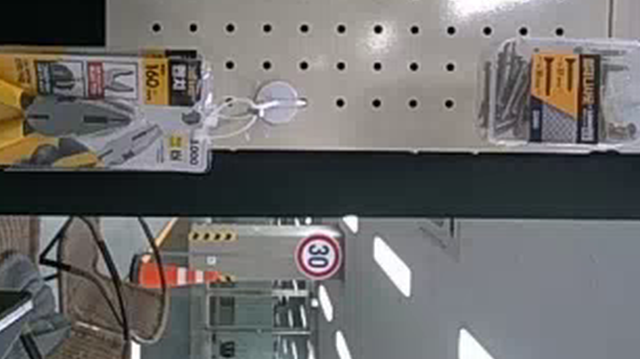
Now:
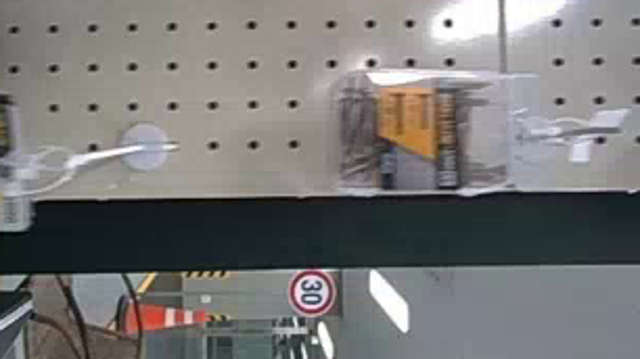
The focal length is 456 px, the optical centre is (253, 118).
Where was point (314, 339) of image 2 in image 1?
[315, 301]
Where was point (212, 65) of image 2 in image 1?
[341, 29]
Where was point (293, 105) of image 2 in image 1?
[414, 67]
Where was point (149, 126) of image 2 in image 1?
[282, 83]
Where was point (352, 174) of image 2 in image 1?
[502, 128]
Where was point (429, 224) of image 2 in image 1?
[525, 180]
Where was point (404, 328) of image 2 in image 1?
[406, 292]
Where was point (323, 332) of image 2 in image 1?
[323, 295]
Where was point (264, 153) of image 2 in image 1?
[385, 111]
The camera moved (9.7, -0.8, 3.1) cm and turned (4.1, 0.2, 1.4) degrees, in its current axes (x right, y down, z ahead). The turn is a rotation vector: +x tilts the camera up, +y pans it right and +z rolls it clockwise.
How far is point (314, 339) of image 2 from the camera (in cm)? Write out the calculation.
Match in image 1: (315, 301)
Lens distortion: small
Corrected for the turn = (315, 301) rotated by (-4.1, -0.2, -1.4) degrees = (320, 338)
Disparity in x = 320 − 314 = 6 px, too small to triangulate
Estimated depth ≈ 387.9 cm
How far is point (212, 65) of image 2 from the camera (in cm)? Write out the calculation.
Match in image 1: (341, 29)
Lens distortion: small
Corrected for the turn = (341, 29) rotated by (-4.1, -0.2, -1.4) degrees = (337, 60)
Disparity in x = 337 − 212 = 125 px
Pixels from centre = 337 − 253 = 84 px
Depth = (focal length × move right − pixels from centre × move ahead) / disparity = (456 × 9.7 − 84 × 3.1) / 125 = (4423.2 − 260.4) / 125 = 4162.8 / 125 = 33.3 cm
